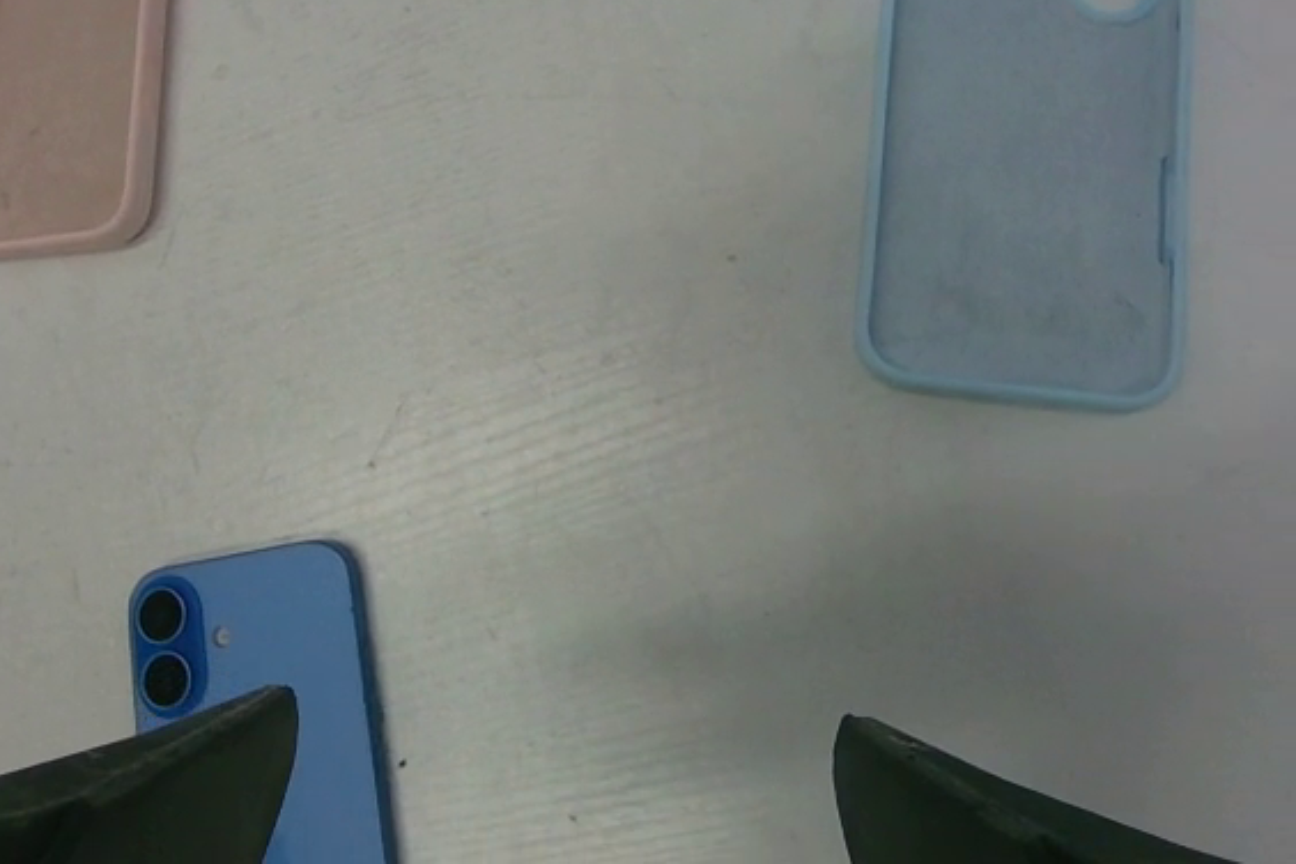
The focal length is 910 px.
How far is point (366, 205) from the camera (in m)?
0.252
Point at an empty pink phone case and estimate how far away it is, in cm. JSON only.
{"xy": [60, 49], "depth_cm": 27.1}
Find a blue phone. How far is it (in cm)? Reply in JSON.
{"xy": [302, 623], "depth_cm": 24.9}
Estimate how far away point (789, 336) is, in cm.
23.0
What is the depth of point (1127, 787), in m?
0.215
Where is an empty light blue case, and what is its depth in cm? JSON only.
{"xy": [1032, 129], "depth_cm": 21.8}
